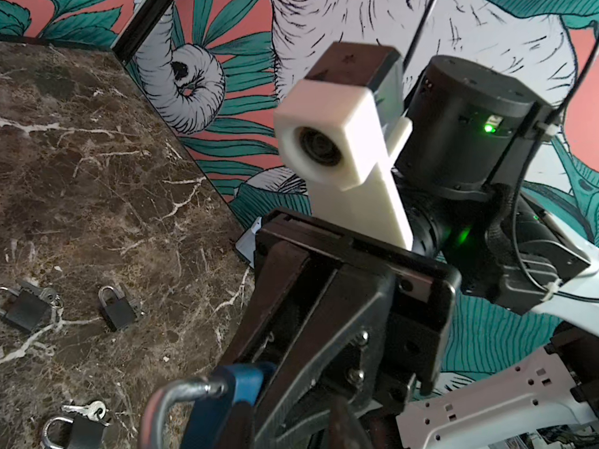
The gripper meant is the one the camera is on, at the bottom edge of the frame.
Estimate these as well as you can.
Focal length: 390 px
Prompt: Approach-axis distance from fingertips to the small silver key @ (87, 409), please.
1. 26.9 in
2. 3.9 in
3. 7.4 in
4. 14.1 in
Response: 3. 7.4 in

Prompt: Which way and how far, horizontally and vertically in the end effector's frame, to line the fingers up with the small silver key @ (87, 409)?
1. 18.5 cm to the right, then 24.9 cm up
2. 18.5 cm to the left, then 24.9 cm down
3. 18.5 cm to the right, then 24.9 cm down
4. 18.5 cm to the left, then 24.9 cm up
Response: 2. 18.5 cm to the left, then 24.9 cm down

